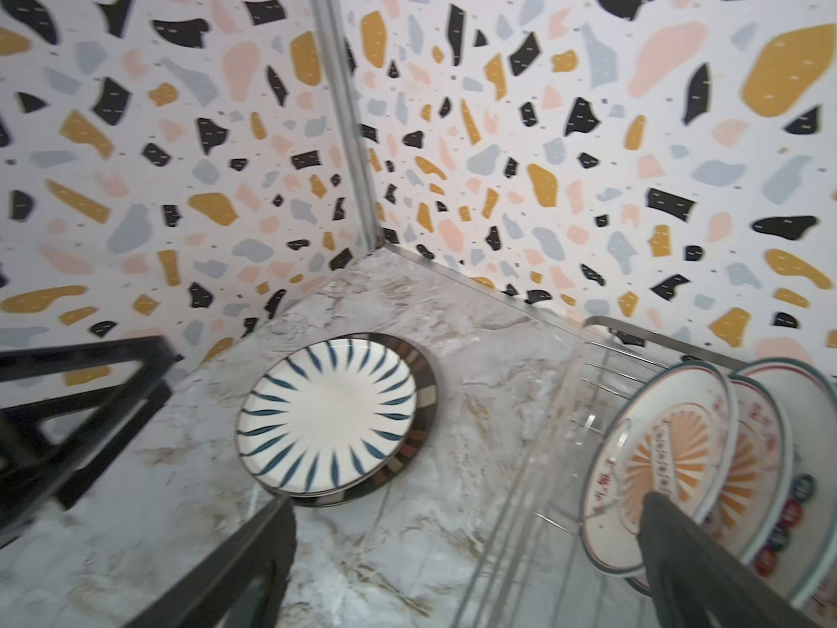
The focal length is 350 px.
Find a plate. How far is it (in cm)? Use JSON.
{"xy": [666, 450], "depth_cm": 29.6}
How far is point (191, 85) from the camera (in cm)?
44.8
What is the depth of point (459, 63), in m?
0.465
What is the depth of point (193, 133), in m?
0.466
